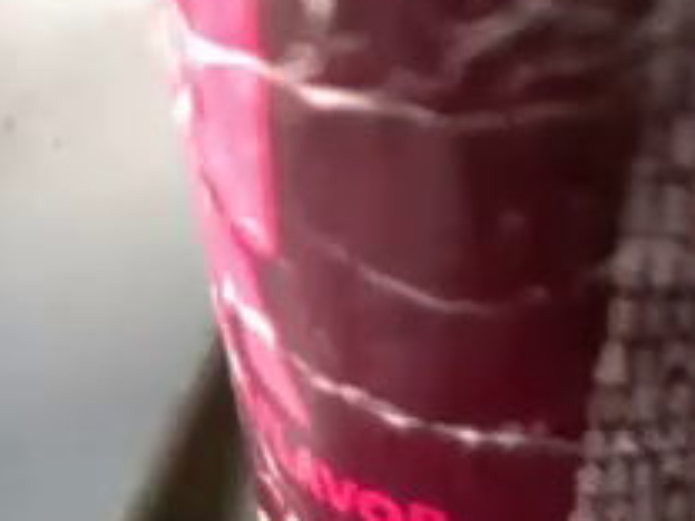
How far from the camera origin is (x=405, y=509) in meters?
0.059

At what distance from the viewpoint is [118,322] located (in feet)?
0.763

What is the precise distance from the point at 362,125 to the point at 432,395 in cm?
1.5

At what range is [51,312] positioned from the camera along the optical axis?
9.31 inches

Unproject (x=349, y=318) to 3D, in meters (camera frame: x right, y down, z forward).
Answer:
(0.000, 0.003, 0.052)

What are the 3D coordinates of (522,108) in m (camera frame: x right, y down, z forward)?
(0.007, -0.006, 0.044)

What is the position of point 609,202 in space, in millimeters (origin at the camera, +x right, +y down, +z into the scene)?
(11, -2, 46)

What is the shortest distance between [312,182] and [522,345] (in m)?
0.012

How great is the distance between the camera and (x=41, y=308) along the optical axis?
0.238m

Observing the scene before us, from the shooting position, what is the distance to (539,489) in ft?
0.185

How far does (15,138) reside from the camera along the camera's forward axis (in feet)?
0.942

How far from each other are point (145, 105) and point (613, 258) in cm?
25.6

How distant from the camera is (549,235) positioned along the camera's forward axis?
0.047 meters

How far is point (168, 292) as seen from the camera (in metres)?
0.237

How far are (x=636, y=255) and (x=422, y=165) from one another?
0.034 feet

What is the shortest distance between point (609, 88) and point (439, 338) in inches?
0.58

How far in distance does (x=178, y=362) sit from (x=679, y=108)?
18.5 centimetres

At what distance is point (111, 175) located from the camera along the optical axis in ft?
0.890
